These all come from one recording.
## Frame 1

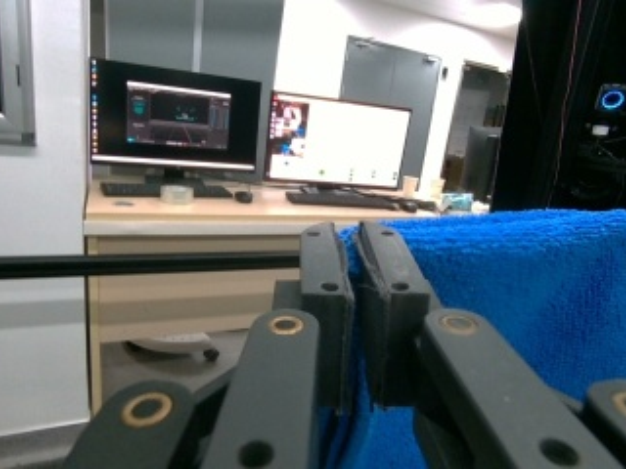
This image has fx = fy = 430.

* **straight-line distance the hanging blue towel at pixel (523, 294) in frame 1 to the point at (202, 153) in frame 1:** 62 inches
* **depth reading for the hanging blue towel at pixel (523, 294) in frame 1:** 6 inches
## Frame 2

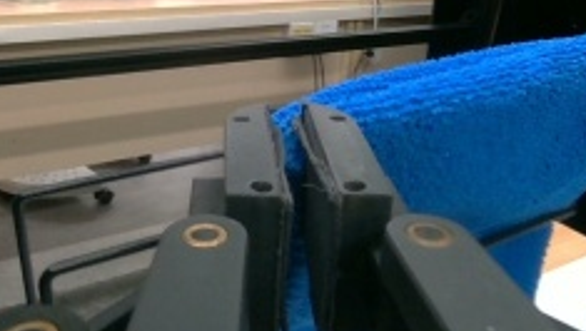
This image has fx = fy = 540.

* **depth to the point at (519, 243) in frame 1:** 6 inches
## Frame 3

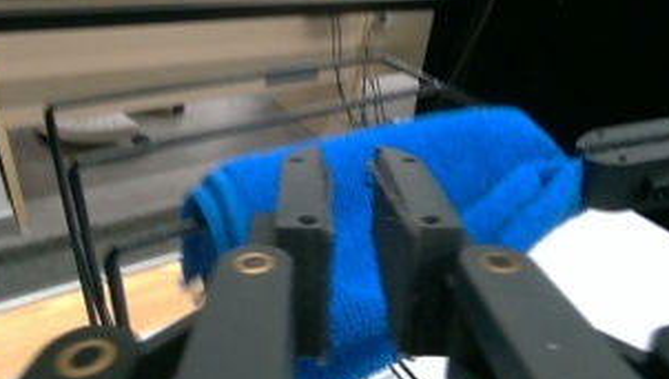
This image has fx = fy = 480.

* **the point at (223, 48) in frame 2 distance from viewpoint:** 43 inches
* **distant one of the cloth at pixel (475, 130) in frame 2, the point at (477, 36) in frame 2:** the point at (477, 36) in frame 2
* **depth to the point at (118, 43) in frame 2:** 50 inches
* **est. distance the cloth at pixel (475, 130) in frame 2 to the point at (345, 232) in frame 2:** 4 inches
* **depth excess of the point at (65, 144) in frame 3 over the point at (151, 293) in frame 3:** 48 inches
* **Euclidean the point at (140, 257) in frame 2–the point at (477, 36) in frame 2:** 45 inches
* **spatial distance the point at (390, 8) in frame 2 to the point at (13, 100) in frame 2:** 46 inches
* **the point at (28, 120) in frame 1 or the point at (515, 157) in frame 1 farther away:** the point at (515, 157) in frame 1
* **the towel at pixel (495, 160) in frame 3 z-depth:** 8 inches
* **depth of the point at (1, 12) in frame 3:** 31 inches
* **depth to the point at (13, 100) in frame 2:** 48 inches
